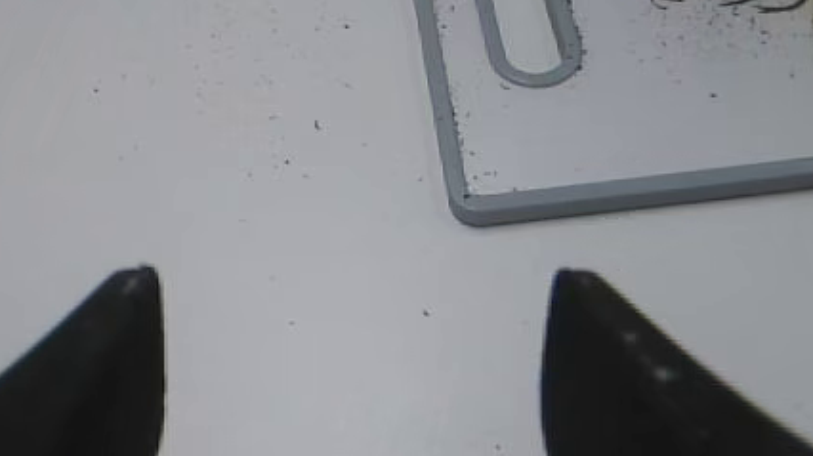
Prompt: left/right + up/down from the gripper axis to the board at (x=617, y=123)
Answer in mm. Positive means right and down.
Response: [111, 74]

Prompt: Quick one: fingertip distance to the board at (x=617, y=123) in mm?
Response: 288

